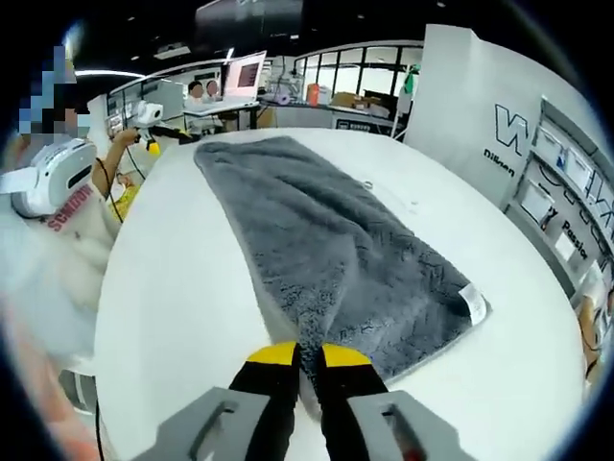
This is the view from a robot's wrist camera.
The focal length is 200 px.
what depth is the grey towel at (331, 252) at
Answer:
Roughly 9.0 in.
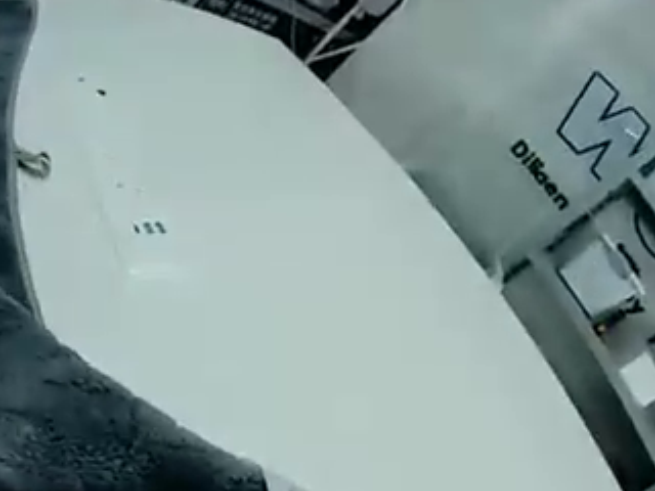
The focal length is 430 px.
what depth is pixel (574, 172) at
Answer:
Roughly 83.9 in.
